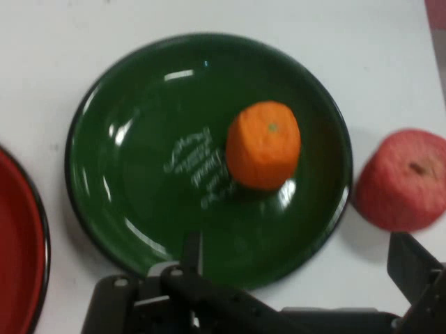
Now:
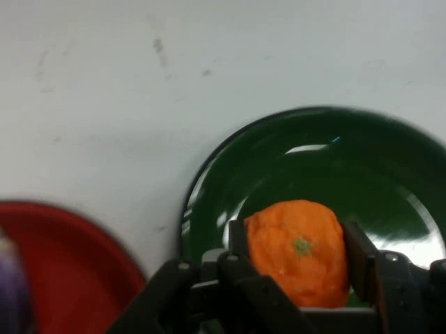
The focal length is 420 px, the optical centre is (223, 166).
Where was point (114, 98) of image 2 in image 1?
[15, 27]
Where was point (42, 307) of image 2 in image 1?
out of view
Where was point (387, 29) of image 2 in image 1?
out of view
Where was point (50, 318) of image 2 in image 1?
out of view
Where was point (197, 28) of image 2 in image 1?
out of view
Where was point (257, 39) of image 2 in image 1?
out of view
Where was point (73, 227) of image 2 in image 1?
out of view
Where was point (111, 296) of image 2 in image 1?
[7, 203]
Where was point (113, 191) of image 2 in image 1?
[12, 113]
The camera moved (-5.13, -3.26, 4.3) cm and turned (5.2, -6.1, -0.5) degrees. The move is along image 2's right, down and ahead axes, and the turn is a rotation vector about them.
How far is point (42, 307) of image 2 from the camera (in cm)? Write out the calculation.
Same point in image 1: out of view, so can't triangulate
Depth ≈ 29.4 cm
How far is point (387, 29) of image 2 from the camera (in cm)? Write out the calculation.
Same point in image 1: out of view, so can't triangulate
Depth ≈ 41.0 cm
